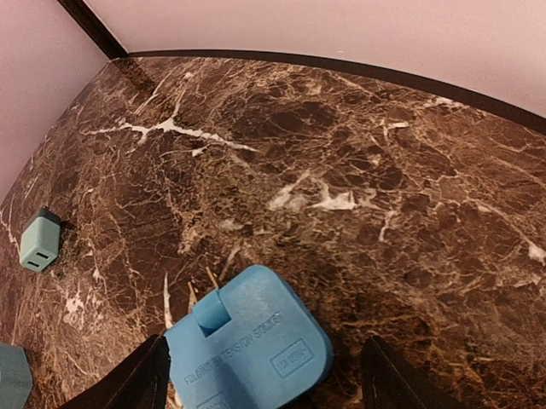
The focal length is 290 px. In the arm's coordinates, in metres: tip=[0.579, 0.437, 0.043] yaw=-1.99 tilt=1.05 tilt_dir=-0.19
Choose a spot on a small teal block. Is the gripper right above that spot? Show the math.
Small teal block: pixel (40, 239)
Where the gripper would land: (269, 354)
Gap right in the image ≈ -0.204 m
Gap up in the image ≈ 0.075 m
Image right, in the arm's axes = (cos(yaw), sin(yaw)) = (cos(-1.99), sin(-1.99)) = (-0.407, -0.913)
Image up, in the arm's axes = (-sin(yaw), cos(yaw)) = (0.913, -0.407)
Move = gap right × image right + gap up × image up = -0.204 × (-0.407, -0.913) + 0.075 × (0.913, -0.407) = (0.152, 0.156) m
Goal = tip + move = (0.579, 0.437) + (0.152, 0.156) = (0.731, 0.593) m
Length of the move = √(0.152² + 0.156²) = 0.218 m
Lined up (within 0.02 m)? 0.218 ≥ 0.02, so no
